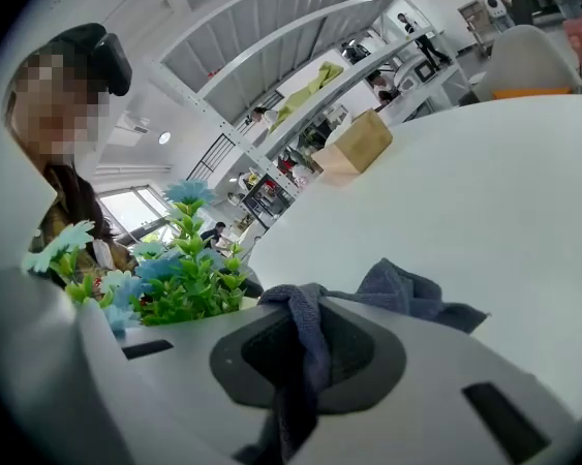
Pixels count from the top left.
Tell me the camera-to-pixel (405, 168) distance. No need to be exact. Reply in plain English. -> Along the camera's viewing axis, pixel (405, 168) is 18 centimeters out.
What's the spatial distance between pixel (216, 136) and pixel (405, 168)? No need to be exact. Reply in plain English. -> Pixel (216, 136) and pixel (405, 168) are 799 centimeters apart.
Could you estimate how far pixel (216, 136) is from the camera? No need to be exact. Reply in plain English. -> The distance between the lens and pixel (216, 136) is 604 centimeters.
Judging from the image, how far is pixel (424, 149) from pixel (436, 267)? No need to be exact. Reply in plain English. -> Taking depth into account, pixel (424, 149) and pixel (436, 267) are 20 centimeters apart.
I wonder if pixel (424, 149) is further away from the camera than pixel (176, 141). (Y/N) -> N.
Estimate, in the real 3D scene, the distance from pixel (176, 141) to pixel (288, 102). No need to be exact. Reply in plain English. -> Taking depth into account, pixel (176, 141) and pixel (288, 102) are 787 centimeters apart.
